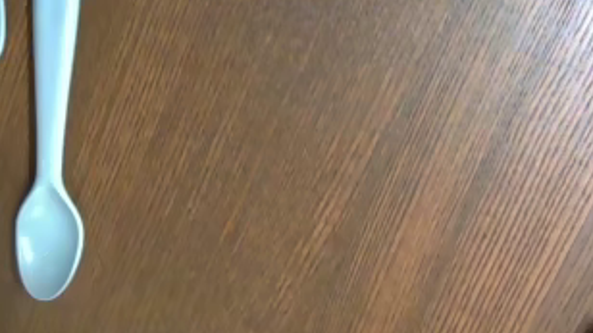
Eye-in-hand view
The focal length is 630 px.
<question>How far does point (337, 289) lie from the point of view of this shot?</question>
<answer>Maybe 29.9 cm.</answer>
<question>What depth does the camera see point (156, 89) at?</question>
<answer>It's about 28.0 cm away.</answer>
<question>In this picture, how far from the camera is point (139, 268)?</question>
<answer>Somewhere near 29.3 cm.</answer>
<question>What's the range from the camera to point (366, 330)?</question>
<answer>Point (366, 330) sits about 30.3 cm away.</answer>
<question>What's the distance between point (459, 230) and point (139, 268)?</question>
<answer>The distance is about 14.8 cm.</answer>
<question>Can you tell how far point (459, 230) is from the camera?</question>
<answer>The camera is 29.7 cm from point (459, 230).</answer>
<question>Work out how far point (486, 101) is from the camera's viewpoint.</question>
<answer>I'd say 28.8 cm.</answer>
